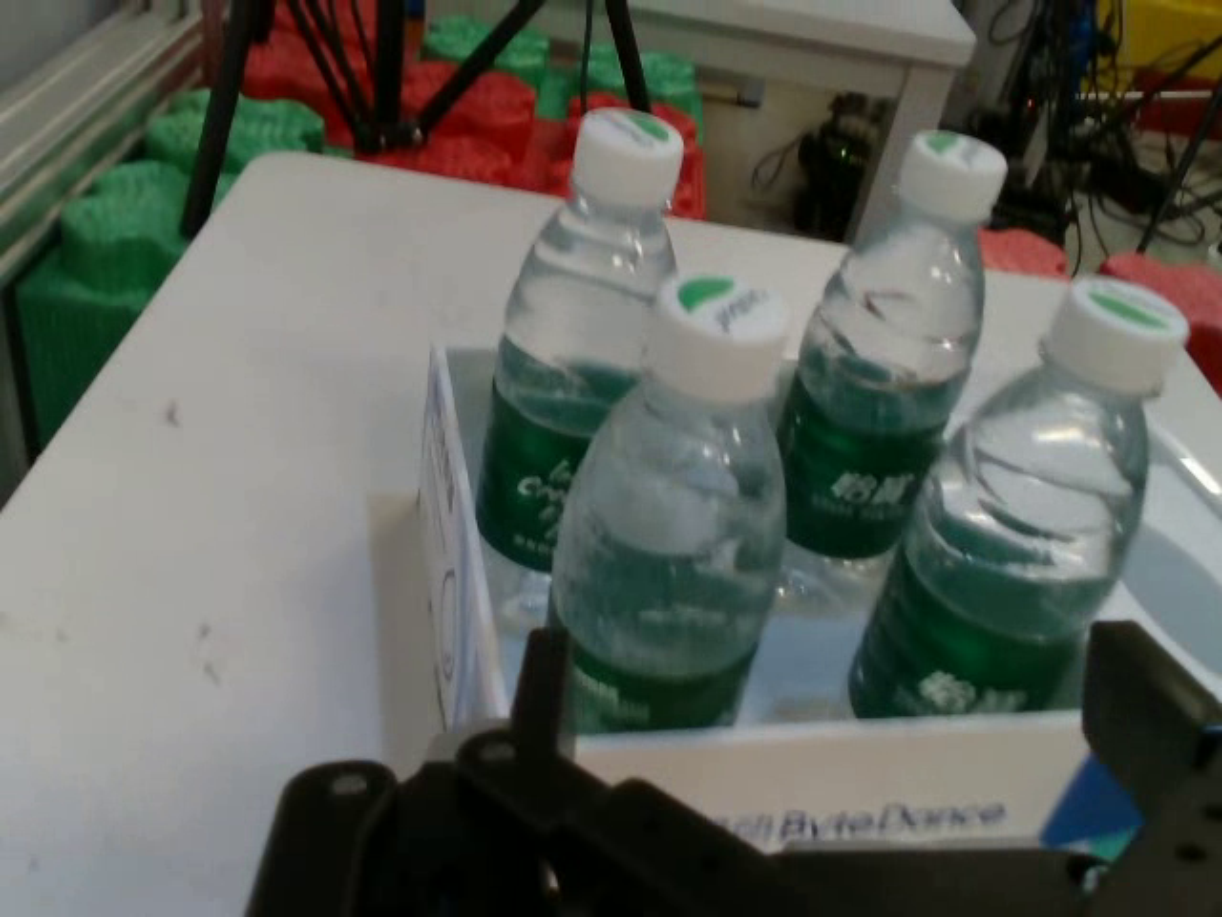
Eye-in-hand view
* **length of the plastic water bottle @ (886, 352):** 7.3 in
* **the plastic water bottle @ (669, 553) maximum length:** 4.7 in
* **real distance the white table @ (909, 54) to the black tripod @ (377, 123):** 24.4 in
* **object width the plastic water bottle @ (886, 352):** 2.3 in
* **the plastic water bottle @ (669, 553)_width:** 2.2 in
